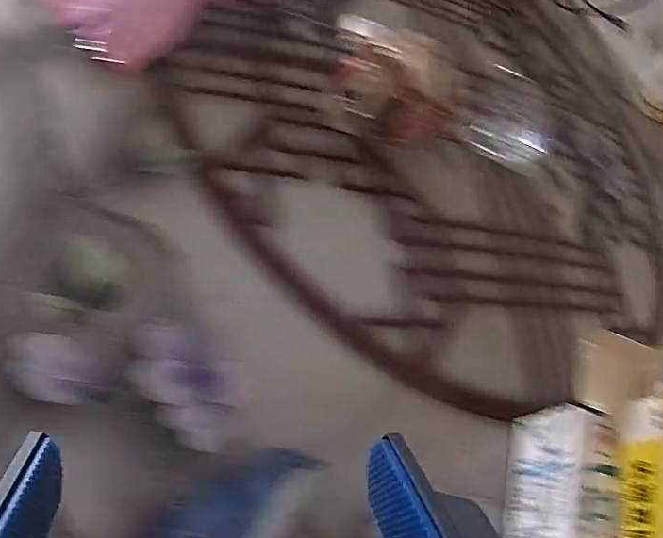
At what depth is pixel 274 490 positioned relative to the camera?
0.693ft

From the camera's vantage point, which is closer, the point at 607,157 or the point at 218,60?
the point at 218,60

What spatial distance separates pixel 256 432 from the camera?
219mm

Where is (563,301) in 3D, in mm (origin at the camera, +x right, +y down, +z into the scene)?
(146, 19, 343)

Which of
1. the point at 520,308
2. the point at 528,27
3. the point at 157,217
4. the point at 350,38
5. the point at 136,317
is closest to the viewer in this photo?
the point at 136,317

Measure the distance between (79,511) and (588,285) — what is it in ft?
1.081

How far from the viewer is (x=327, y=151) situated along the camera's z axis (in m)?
0.304

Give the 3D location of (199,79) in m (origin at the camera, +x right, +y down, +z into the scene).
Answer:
(-0.066, -0.100, 0.288)

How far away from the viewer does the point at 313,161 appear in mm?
296

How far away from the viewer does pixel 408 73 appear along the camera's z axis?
0.934ft

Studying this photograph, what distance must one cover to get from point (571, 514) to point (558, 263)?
17.6 centimetres

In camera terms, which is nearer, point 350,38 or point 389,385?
point 389,385

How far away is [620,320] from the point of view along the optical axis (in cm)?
36.7

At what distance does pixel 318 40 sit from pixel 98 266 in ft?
0.696

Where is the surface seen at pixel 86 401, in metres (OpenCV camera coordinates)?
(-0.088, 0.048, 0.193)

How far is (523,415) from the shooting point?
287mm

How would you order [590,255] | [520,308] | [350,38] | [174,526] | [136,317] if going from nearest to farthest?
[174,526] → [136,317] → [350,38] → [520,308] → [590,255]

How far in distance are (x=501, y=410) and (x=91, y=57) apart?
0.275 m

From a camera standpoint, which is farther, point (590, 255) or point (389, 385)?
point (590, 255)

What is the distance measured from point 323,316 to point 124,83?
15.0cm

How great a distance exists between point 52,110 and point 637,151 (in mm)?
511

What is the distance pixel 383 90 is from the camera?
0.292 metres

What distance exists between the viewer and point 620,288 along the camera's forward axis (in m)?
0.383
